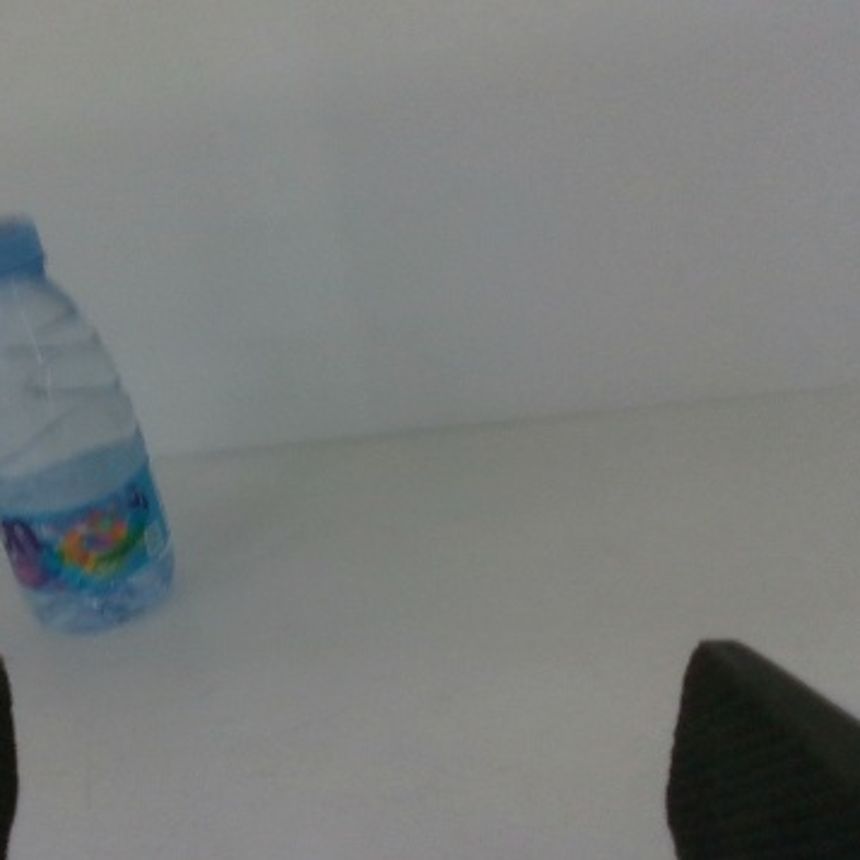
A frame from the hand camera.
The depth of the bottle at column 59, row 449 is 41.5 cm.
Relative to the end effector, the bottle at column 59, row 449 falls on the left.
